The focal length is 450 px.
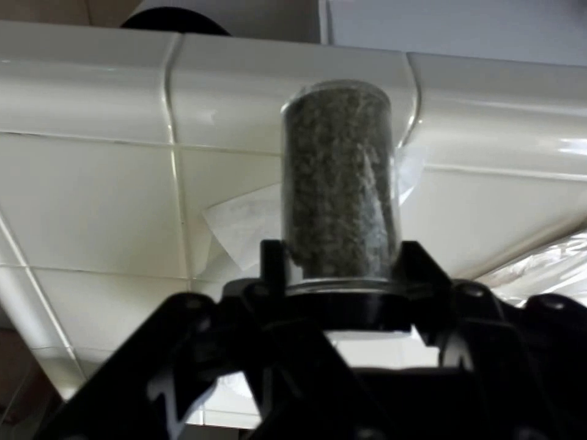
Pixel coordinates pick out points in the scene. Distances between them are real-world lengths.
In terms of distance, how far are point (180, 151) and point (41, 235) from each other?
16.5 cm

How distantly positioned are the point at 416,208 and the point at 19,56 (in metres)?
0.288

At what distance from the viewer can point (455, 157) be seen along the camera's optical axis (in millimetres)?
316

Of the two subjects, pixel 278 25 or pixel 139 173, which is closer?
pixel 139 173

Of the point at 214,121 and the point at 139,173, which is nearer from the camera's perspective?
the point at 214,121

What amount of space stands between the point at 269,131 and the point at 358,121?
0.524 ft

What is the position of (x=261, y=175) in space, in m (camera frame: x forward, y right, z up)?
(0.328, -0.024, 0.033)

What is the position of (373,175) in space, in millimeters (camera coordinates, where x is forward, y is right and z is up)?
(144, 25, 14)

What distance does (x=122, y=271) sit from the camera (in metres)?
0.411

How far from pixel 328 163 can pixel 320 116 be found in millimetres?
19

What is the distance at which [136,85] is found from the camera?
0.273m

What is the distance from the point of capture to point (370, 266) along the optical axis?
0.132 metres

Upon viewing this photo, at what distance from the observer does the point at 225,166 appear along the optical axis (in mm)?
322

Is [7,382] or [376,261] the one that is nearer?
[376,261]

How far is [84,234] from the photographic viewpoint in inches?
14.79

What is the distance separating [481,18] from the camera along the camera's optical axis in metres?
0.413

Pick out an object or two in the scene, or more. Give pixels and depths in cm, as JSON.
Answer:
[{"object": "spice bottle", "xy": [340, 183], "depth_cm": 14.1}]

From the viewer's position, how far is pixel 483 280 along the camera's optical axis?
40.2cm
